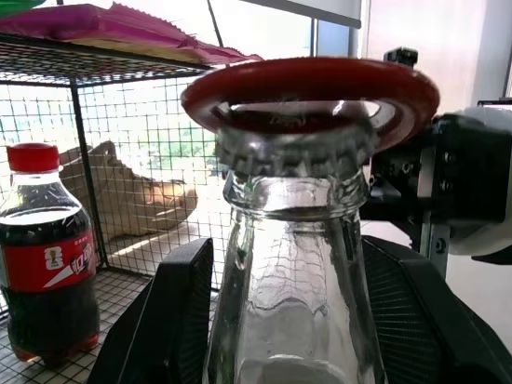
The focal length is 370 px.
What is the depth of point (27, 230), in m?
0.224
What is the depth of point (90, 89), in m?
0.365
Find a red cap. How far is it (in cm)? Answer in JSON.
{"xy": [27, 157], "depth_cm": 22.2}
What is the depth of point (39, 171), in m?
0.230
